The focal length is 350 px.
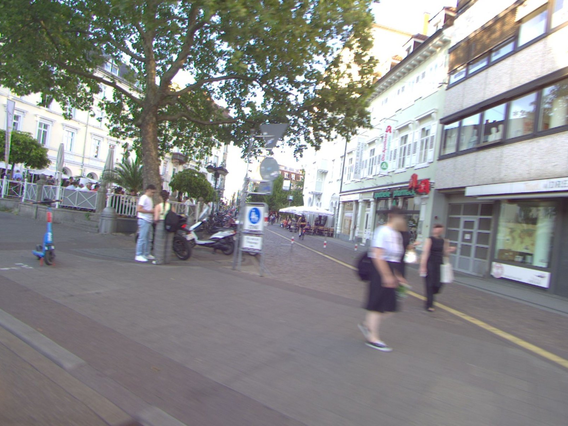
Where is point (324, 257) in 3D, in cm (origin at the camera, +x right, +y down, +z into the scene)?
(172, 179, 1454)

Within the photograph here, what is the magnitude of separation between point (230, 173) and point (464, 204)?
1208 centimetres

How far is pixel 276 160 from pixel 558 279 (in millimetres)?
9509

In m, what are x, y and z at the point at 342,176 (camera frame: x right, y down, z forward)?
(5.47, -3.22, 32.05)

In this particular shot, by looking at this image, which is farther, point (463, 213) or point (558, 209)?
point (463, 213)

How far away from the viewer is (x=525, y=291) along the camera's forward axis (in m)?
10.6

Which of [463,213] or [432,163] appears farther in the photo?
[432,163]

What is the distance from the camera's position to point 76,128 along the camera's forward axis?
4192 centimetres

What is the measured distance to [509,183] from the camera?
1127cm

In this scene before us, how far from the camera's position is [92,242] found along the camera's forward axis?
1056 centimetres

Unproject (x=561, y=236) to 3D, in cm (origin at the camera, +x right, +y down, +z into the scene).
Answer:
(869, 72, 1040)

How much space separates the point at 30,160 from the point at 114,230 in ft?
36.5

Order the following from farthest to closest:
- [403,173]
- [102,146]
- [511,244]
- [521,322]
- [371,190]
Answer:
[102,146], [371,190], [403,173], [511,244], [521,322]

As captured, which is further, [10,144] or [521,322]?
[10,144]

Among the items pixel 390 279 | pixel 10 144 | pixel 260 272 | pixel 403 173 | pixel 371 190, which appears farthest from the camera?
pixel 371 190

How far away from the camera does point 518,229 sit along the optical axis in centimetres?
1254

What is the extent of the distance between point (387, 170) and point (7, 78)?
18.6m

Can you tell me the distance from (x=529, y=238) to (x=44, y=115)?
44.3 meters

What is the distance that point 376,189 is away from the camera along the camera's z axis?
2393 centimetres

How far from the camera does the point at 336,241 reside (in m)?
27.4

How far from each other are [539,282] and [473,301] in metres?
4.89

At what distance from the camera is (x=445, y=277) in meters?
6.55

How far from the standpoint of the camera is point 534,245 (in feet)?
39.0
